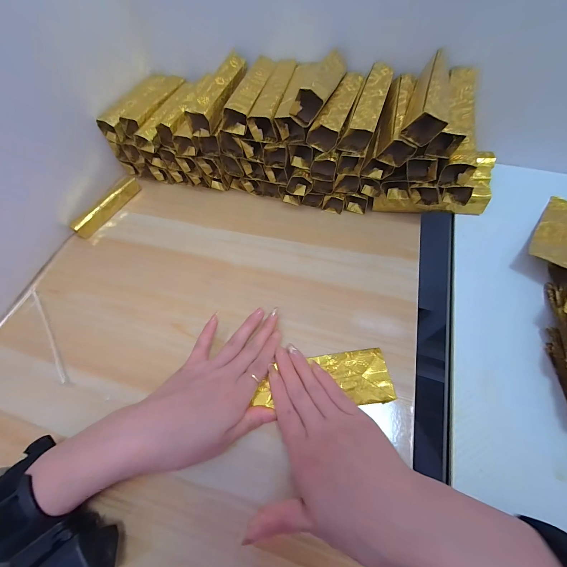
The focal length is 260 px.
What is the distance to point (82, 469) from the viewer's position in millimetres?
179

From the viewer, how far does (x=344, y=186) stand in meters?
0.344

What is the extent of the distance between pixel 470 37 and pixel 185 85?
0.823m

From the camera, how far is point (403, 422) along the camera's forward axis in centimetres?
23.6

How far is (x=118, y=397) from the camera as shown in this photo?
0.835ft

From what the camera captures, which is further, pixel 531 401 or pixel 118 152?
pixel 118 152

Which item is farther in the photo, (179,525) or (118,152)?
(118,152)

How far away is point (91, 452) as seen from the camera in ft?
0.609

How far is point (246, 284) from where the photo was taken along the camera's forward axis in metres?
0.314

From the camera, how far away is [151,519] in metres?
0.209

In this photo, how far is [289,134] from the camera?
308 mm

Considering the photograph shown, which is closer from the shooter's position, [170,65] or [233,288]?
[233,288]

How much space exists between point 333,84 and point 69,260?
15.39 inches

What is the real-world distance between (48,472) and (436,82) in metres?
0.464

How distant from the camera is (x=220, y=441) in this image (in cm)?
20.7

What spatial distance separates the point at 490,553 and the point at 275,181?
378 millimetres

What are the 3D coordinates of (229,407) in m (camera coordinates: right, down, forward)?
(-0.045, 0.103, 0.219)

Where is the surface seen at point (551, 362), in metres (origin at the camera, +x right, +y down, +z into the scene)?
(0.247, 0.073, 0.243)

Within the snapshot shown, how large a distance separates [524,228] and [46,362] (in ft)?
1.867

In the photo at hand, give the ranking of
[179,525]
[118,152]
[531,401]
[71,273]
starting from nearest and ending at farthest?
1. [179,525]
2. [531,401]
3. [71,273]
4. [118,152]

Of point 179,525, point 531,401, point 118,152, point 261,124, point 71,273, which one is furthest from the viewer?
point 118,152

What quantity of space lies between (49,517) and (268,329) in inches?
7.89

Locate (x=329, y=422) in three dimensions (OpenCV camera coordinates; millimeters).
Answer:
(38, 113, 215)
